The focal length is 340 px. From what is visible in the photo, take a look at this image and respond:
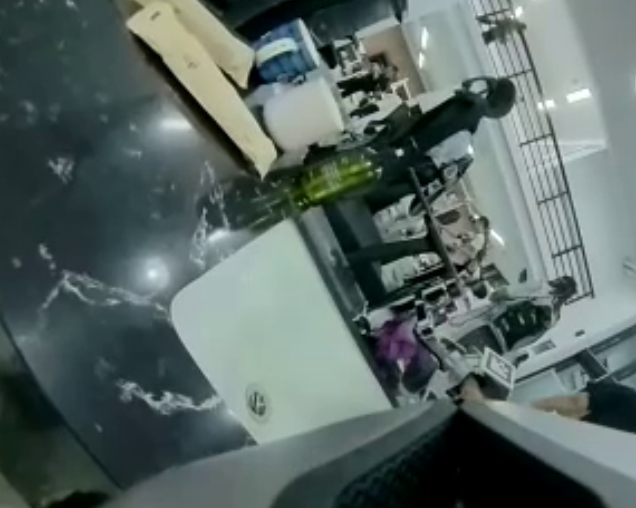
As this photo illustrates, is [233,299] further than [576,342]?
No

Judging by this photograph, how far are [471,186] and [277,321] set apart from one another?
6.037 m

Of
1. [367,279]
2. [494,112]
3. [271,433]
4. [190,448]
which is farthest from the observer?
[367,279]

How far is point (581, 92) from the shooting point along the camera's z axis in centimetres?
428.7

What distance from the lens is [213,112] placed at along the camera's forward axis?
1.078 feet

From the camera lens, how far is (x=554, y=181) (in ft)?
16.507

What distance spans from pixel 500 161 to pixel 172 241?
612.5 centimetres

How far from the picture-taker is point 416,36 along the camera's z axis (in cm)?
492.1

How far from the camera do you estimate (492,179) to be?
17.604 ft

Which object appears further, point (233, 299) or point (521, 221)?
point (521, 221)

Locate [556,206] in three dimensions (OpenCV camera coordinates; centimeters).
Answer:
(434.6, -90.3, 515.1)

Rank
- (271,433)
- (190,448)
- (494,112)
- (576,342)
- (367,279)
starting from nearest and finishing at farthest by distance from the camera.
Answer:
(190,448) → (271,433) → (494,112) → (367,279) → (576,342)

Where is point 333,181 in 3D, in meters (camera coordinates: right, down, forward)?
(0.020, -0.105, 0.497)

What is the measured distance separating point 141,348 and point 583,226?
707.5 cm

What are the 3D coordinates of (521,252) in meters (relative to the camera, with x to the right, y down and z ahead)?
(3.806, 0.007, 5.639)

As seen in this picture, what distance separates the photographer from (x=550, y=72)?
4.420 metres

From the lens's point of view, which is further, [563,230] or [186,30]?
[563,230]

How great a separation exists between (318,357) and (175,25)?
0.361 m

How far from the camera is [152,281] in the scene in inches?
8.38

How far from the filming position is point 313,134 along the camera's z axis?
19.29 inches

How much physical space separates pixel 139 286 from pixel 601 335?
7068 millimetres

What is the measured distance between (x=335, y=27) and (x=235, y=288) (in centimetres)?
191.7

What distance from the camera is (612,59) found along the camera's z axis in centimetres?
361.3
